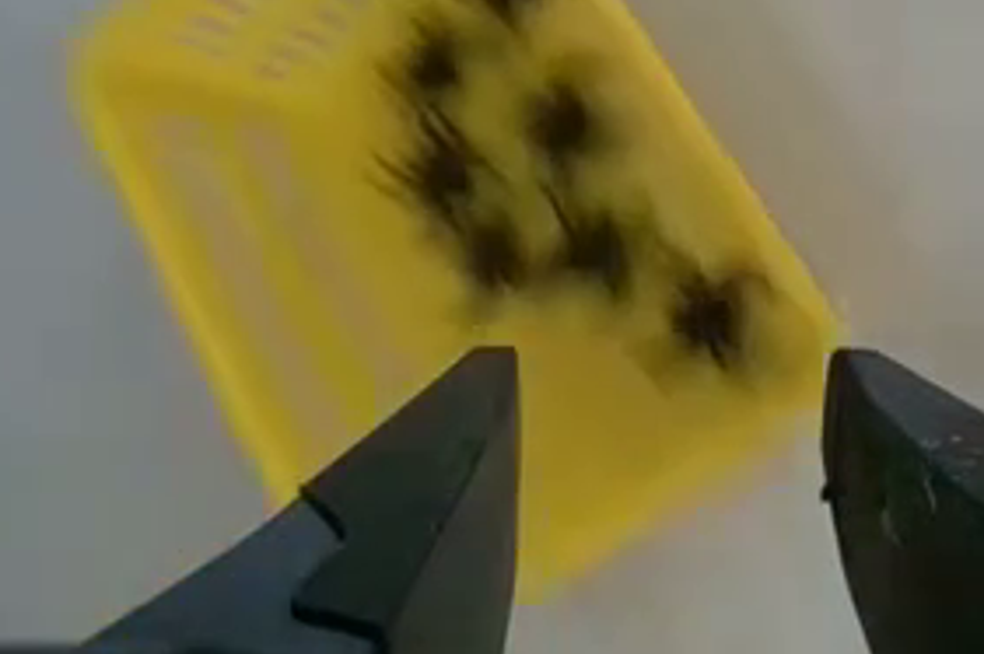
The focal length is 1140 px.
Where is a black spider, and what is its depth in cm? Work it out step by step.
Pixel: (712, 295)
Edges: (699, 353), (726, 270)
Size in pixels = √((726 - 699)² + (353 - 270)²) = 87 px
Actual size ≈ 1.9 cm
Distance = focal length × actual size / size in pixels = 1140 × 1.9 / 87 = 24.9 cm
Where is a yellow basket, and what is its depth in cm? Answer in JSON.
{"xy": [253, 85], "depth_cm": 27.7}
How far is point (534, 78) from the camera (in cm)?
26.1
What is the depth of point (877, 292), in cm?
23.2
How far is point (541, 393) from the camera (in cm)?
25.6
